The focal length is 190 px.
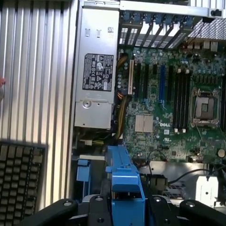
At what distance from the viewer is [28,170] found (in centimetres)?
45.5

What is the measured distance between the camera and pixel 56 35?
0.495 metres

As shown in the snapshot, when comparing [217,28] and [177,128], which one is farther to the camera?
[177,128]

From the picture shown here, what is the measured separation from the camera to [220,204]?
39.0 centimetres

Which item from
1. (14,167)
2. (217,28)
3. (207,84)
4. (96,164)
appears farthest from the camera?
(207,84)

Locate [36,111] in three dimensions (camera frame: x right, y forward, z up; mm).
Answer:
(-202, 488, 4)

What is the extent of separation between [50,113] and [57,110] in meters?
0.019

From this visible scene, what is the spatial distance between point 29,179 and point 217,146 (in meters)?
0.488

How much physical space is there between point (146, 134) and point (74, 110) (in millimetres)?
224

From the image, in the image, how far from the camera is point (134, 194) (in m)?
0.110

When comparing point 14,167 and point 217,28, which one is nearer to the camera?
point 217,28

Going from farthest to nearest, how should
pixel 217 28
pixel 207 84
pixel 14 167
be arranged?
pixel 207 84 → pixel 14 167 → pixel 217 28

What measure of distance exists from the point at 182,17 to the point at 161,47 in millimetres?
128

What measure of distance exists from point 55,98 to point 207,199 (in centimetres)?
43.1

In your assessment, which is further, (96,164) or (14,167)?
(14,167)

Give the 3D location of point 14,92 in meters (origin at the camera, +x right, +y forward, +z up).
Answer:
(-0.262, 0.487, 0.056)

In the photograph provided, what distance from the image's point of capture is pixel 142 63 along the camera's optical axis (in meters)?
0.478

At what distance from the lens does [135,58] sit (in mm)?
478

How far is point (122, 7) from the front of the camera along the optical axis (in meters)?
0.323

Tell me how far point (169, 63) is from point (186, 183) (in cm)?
30.1

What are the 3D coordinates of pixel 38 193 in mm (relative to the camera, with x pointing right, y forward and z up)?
(-192, 472, -208)

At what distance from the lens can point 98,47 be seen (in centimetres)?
32.4

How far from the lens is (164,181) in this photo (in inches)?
15.62
